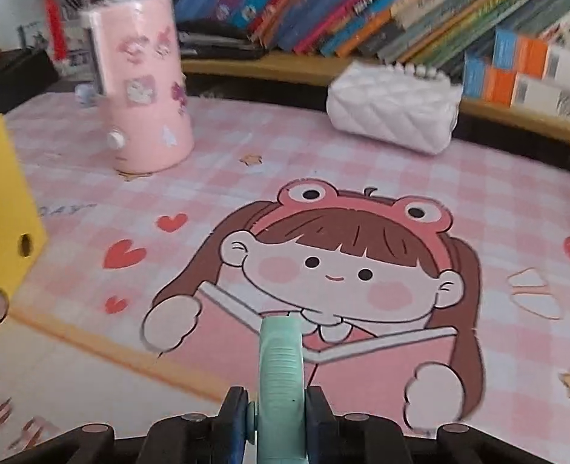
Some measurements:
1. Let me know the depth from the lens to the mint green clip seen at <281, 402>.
4.7 inches
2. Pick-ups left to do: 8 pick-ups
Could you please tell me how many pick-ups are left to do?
There are 8 pick-ups left to do.
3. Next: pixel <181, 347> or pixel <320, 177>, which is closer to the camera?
Pixel <181, 347>
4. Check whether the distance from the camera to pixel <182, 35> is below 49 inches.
Yes
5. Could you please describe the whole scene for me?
A black gripper holds a slim mint green object above a surface decorated with a cartoon girl and red hearts. Behind it are a pink cylinder with stickers, a white quilted-looking item and a row of leaning books. Part of something yellow shows at the left edge.
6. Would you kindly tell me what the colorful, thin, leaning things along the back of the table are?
They appear to be a row of books.
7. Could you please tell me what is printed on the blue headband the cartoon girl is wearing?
The headband is pink, with eyes.
